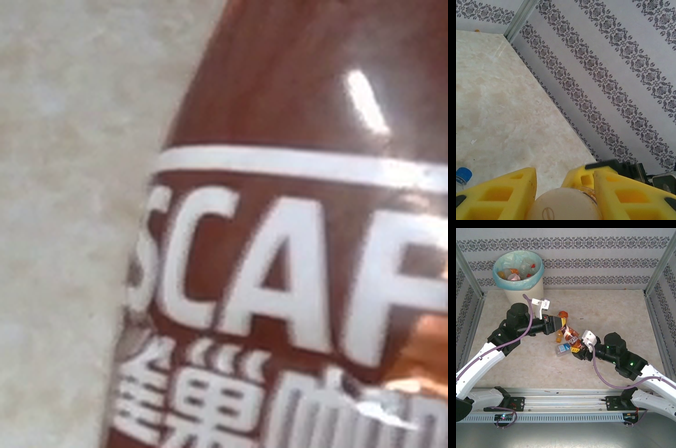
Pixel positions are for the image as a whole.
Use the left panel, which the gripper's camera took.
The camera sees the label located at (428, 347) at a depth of 5.6 cm.
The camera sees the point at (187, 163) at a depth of 7.2 cm.
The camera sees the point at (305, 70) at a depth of 6.5 cm.
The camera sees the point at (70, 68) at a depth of 59.9 cm.
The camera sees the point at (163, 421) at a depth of 6.6 cm.
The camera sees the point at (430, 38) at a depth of 6.1 cm.
